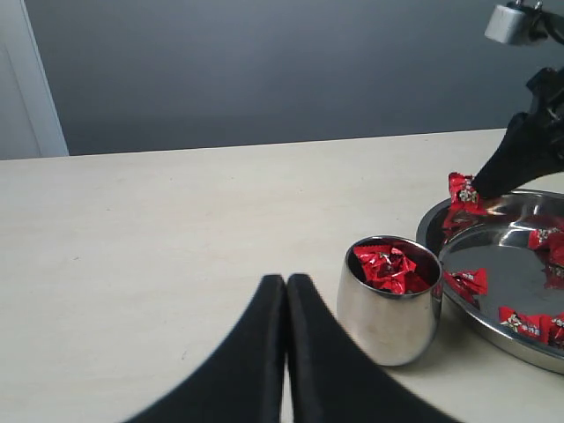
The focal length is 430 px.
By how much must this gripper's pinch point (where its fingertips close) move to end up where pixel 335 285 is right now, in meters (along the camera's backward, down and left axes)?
(-0.307, 0.060, -0.052)

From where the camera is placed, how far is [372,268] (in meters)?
0.357

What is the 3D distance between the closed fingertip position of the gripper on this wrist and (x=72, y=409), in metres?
0.273

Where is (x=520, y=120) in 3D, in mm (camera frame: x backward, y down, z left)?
(-370, -61, -203)

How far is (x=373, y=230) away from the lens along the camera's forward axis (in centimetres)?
50.7

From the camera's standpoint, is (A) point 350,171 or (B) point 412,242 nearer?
(B) point 412,242

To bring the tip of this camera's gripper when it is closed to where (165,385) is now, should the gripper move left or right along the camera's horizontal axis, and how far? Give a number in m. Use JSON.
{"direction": "left", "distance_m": 0.088}

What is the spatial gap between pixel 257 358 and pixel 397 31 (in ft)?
2.990

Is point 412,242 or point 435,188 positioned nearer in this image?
point 412,242

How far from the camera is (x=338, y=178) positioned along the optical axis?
0.621 m

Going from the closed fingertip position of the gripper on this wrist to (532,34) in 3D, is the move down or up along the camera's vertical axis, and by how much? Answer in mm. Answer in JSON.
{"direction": "up", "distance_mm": 156}

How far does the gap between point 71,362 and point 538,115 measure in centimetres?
42.3

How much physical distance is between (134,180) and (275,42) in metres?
0.419

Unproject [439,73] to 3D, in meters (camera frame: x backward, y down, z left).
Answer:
(-0.942, -0.255, -0.343)

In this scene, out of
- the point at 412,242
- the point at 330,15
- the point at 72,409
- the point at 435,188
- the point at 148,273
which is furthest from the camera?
the point at 330,15

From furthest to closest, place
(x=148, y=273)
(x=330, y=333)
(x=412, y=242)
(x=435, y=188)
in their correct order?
(x=435, y=188) > (x=148, y=273) > (x=412, y=242) > (x=330, y=333)

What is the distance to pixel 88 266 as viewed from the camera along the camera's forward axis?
1.490 ft

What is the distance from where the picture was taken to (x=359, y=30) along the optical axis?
2.849ft

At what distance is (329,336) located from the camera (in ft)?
0.274

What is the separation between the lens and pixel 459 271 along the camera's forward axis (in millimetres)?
438

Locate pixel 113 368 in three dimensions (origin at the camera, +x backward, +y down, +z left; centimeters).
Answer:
(-34.3, 13.8, 13.1)

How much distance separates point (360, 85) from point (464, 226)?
52.5 cm

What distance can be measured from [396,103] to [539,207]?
1.723 ft

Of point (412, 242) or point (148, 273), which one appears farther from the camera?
point (148, 273)

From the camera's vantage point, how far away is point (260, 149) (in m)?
0.709

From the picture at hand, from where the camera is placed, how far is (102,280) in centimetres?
43.4

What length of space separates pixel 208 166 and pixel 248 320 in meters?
0.578
